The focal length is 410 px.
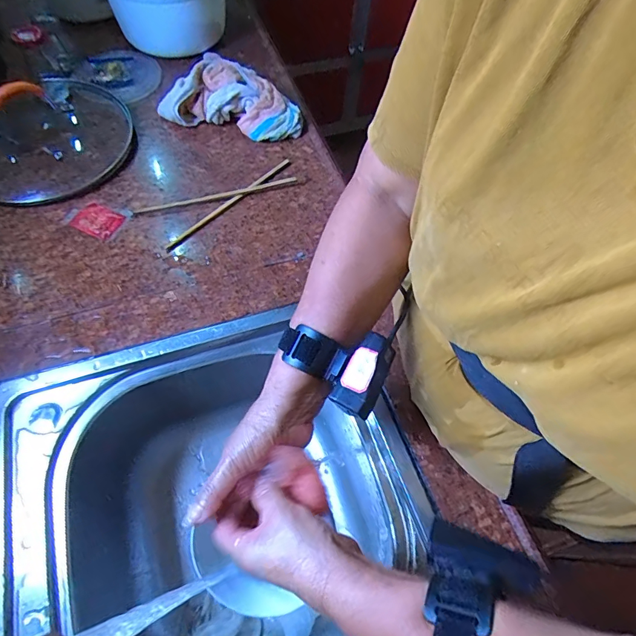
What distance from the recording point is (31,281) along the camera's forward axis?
1.678 feet

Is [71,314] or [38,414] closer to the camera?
[38,414]

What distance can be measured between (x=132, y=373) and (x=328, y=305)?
26.5 cm

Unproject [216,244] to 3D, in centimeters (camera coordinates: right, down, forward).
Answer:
(-13.7, -9.8, 55.9)

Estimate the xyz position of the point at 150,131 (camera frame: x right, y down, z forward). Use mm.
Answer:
(-269, -296, 670)

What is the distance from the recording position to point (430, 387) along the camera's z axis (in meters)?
0.344

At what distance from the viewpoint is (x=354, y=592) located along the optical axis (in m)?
0.245

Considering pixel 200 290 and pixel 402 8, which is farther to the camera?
pixel 402 8

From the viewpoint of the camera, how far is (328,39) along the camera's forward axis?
4.566 ft

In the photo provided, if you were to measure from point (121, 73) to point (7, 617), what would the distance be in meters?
0.797

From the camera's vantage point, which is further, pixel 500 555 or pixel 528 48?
pixel 500 555

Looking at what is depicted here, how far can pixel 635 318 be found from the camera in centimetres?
16.4

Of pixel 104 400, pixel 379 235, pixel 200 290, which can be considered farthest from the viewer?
pixel 200 290

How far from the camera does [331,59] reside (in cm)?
143.4

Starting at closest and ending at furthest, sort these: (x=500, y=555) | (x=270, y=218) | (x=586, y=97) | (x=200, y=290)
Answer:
(x=586, y=97) < (x=500, y=555) < (x=200, y=290) < (x=270, y=218)

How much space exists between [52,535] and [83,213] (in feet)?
1.330

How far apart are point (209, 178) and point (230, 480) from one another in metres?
0.457

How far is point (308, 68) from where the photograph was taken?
1.386m

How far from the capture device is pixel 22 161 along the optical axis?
0.622 m

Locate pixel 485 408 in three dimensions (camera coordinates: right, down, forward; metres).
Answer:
(0.124, 0.068, 0.302)

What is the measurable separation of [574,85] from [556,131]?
0.058ft

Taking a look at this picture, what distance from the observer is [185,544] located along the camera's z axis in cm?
54.4

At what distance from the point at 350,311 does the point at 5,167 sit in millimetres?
593
